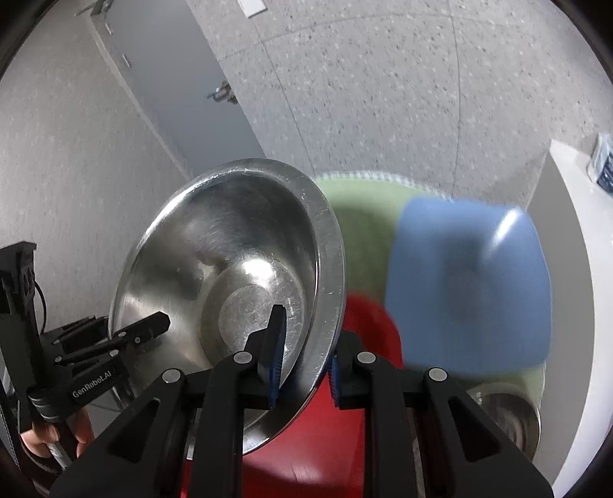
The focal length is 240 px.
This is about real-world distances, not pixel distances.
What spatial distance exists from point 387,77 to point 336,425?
768 millimetres

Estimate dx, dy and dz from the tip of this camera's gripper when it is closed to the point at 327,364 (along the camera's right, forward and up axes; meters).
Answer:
(0.009, -0.045, -0.006)

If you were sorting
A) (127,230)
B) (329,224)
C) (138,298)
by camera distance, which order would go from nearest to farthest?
(329,224) < (138,298) < (127,230)

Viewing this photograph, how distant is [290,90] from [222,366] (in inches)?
34.12

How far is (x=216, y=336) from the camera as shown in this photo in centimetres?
17.9

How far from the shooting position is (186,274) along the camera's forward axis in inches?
7.57

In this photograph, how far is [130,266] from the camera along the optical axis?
17.1cm

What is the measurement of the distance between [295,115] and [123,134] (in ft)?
3.917

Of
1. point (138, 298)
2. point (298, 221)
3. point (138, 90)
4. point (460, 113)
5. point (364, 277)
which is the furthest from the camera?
point (138, 90)

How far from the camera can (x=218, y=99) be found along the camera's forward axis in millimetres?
870

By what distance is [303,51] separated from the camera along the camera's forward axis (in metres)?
0.534

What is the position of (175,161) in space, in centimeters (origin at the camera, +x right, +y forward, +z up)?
(-90.4, 143.2, 66.4)

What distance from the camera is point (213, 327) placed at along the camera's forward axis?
0.600ft

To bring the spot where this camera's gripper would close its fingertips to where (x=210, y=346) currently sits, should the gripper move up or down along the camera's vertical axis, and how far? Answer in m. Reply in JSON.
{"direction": "down", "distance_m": 0.041}

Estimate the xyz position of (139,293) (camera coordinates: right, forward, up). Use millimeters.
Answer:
(-143, 172, -35)

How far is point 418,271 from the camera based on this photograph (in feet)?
0.657

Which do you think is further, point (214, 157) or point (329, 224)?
point (214, 157)

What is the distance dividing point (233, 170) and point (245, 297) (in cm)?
9.8

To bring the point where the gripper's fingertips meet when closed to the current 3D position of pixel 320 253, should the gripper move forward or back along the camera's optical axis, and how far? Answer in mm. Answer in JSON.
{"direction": "back", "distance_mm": 24}

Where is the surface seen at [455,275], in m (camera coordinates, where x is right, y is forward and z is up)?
(0.146, 0.191, -0.020)

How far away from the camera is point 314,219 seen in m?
0.114

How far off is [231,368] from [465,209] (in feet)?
0.838

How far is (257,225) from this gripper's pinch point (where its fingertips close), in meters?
0.079

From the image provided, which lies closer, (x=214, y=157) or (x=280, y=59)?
(x=280, y=59)

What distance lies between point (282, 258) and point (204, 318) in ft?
0.295

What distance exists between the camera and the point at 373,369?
0.070 m

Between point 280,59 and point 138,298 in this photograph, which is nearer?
point 138,298
